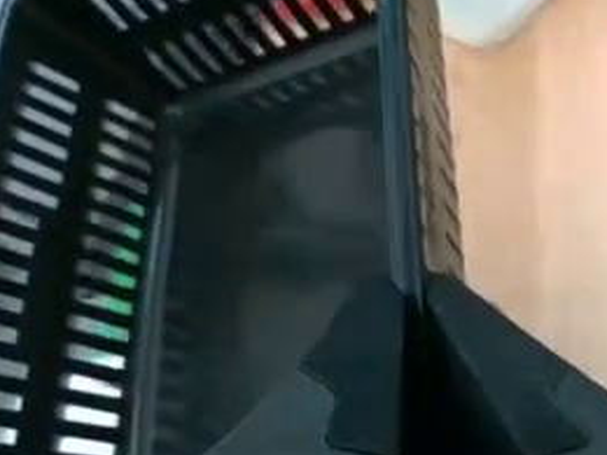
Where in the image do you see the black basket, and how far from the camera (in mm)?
(405, 257), 105mm
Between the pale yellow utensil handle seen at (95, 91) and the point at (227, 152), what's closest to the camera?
No pale yellow utensil handle in view, so I can't say.
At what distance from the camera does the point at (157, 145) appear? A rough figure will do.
Around 225mm.
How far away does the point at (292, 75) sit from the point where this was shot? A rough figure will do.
Around 210mm.
